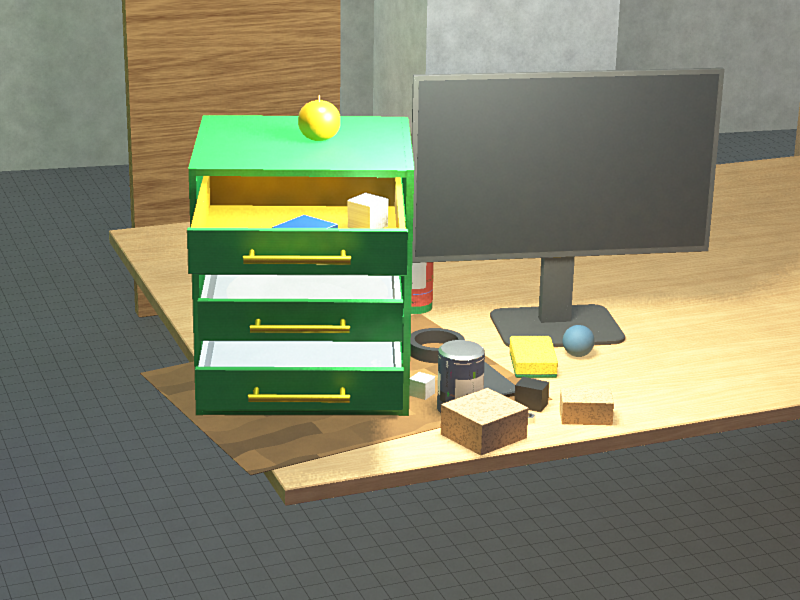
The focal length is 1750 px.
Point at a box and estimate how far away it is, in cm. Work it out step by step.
Location: (484, 421)
Edges: (444, 435), (525, 407)
Span in pixels = sqrt((525 - 444)**2 + (435 - 407)**2) = 86 px
Actual span ~ 13.4 cm
Depth = focal length * actual span / span in pixels = 1750 * 13.4 / 86 = 272.7 cm
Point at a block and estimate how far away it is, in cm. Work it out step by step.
Location: (368, 212)
Edges: (348, 211), (387, 211)
Span in pixels = 387 - 348 = 39 px
Actual span ~ 5.9 cm
Depth = focal length * actual span / span in pixels = 1750 * 5.9 / 39 = 264.7 cm
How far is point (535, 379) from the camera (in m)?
2.843
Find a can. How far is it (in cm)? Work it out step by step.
Location: (459, 370)
Edges: (438, 376), (483, 377)
Span in pixels = sqrt((483 - 438)**2 + (377 - 376)**2) = 45 px
Actual span ~ 7.1 cm
Depth = focal length * actual span / span in pixels = 1750 * 7.1 / 45 = 276.1 cm
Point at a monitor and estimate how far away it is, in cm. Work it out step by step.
Location: (563, 176)
Edges: (567, 71), (569, 327)
Span in pixels = sqrt((569 - 567)**2 + (327 - 71)**2) = 256 px
Actual span ~ 47.4 cm
Depth = focal length * actual span / span in pixels = 1750 * 47.4 / 256 = 324.0 cm
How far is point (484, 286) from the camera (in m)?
3.334
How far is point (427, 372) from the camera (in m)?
2.958
